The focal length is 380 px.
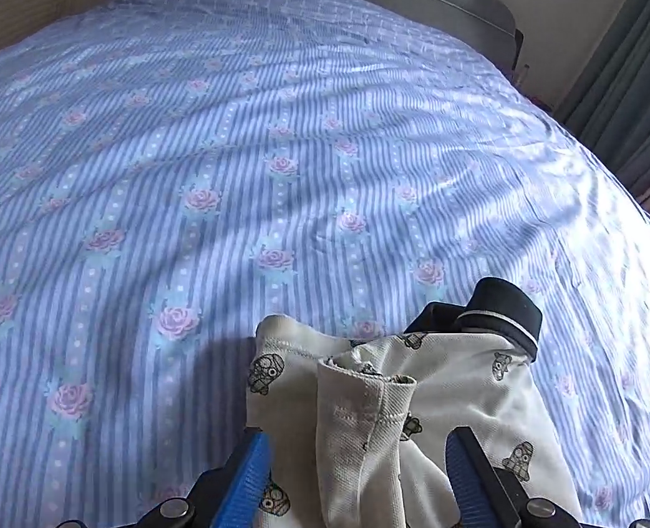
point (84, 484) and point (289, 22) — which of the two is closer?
point (84, 484)

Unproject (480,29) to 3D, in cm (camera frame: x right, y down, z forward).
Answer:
(69.1, -117.3, 149.2)

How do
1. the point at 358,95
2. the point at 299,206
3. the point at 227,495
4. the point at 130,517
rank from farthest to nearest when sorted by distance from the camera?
the point at 358,95 > the point at 299,206 > the point at 130,517 > the point at 227,495

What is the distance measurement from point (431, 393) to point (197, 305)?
4.82 inches

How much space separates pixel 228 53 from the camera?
47.7 centimetres

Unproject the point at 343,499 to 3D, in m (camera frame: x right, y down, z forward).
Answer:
(0.006, 0.087, 0.123)

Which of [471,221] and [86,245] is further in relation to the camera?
[471,221]

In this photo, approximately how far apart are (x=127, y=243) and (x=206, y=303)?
6.1 cm

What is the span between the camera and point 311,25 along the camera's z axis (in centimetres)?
86.2

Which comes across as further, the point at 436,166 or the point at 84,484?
the point at 436,166

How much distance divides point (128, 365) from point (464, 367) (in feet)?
0.522

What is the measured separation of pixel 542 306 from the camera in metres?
0.275

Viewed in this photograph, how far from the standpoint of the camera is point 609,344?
0.277m

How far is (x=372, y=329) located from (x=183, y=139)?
208 millimetres

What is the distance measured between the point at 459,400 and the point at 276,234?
0.466 ft

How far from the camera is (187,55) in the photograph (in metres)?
0.442

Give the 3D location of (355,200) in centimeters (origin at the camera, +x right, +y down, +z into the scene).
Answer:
(2.2, -4.7, 27.8)

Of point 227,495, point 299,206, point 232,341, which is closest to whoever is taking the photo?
point 227,495

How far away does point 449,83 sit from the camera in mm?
750

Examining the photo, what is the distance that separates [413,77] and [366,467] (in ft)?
2.307

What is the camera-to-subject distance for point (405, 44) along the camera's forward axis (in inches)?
41.98

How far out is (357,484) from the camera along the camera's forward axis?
125 mm

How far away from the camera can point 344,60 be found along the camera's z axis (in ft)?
1.914
